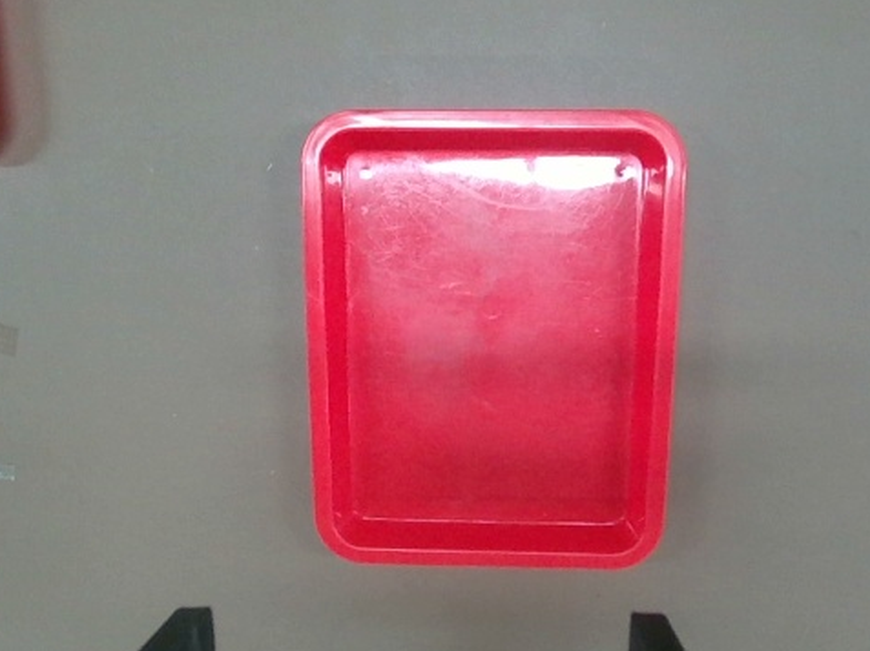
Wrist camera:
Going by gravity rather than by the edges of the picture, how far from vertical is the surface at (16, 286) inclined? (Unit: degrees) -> 90 degrees.
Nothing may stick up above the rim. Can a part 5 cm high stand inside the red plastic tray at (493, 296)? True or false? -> False.
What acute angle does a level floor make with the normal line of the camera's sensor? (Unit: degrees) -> 80 degrees.
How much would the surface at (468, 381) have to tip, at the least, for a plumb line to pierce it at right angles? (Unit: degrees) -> 0 degrees.
